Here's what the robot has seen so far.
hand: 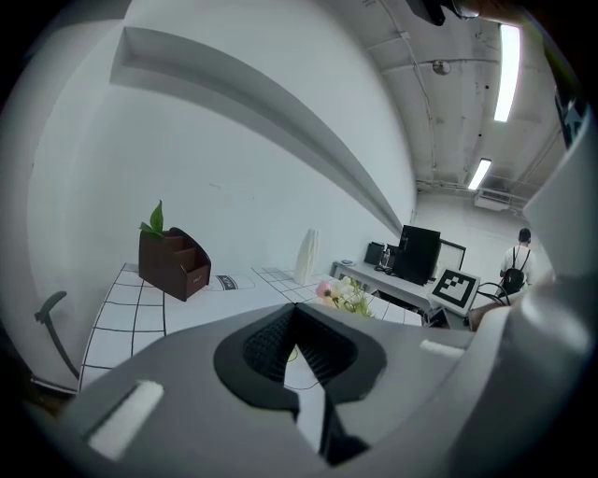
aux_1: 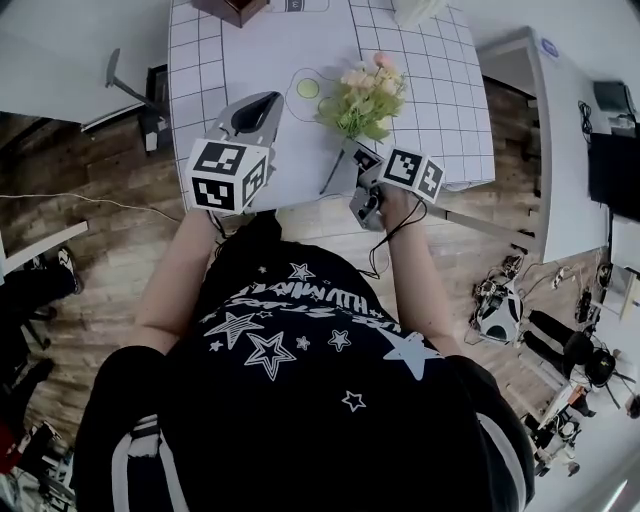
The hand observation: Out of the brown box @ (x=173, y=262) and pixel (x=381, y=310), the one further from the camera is pixel (x=381, y=310).
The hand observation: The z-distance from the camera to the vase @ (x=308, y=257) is 496 millimeters.
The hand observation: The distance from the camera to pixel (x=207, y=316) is 226 millimeters.
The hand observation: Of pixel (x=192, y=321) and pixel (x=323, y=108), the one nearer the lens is pixel (x=192, y=321).
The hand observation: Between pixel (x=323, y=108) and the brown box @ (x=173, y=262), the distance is 819 millimeters.
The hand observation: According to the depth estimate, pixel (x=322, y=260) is 1043 millimeters from the camera.
